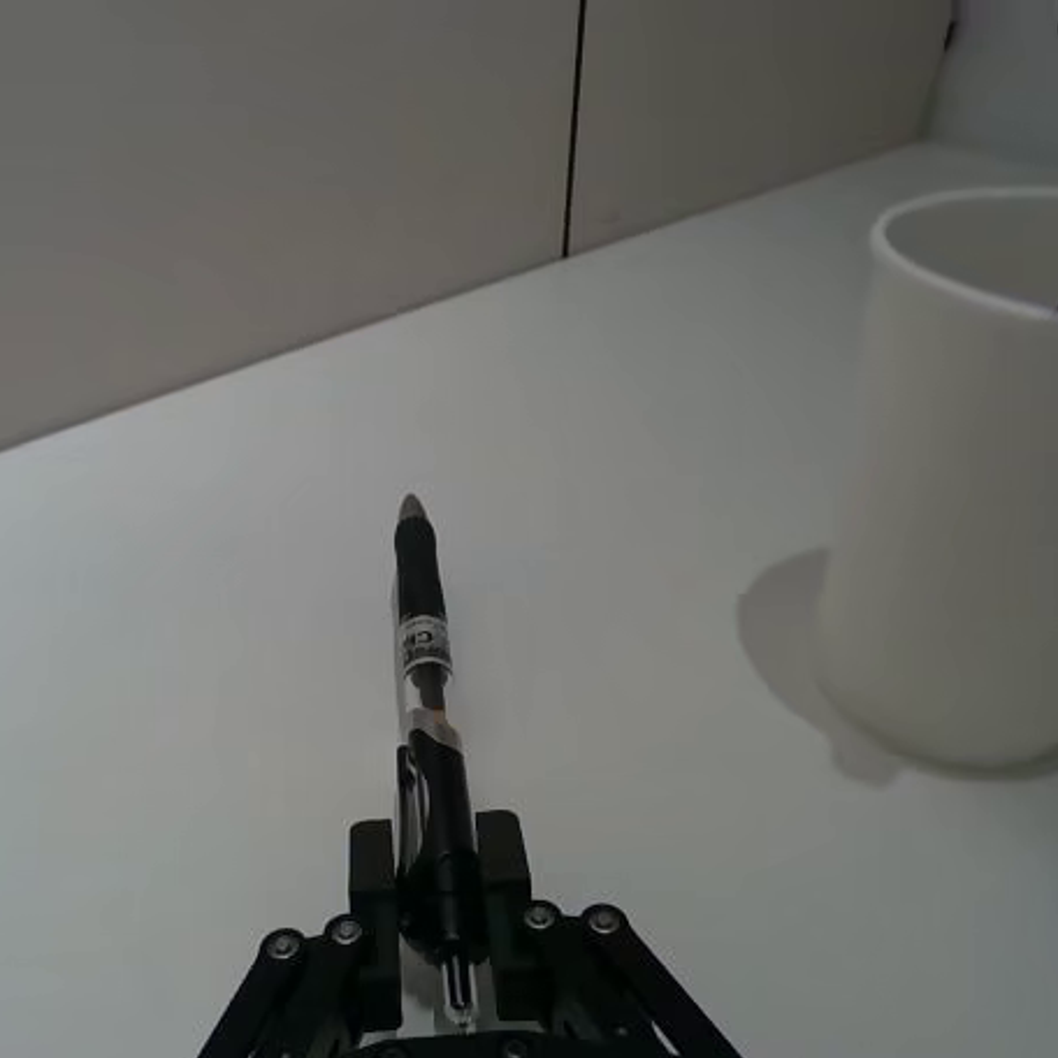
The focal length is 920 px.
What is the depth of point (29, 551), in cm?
30.6
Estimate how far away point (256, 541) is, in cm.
31.0
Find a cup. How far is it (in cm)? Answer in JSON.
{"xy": [989, 490], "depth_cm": 17.4}
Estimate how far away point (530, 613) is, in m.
0.276
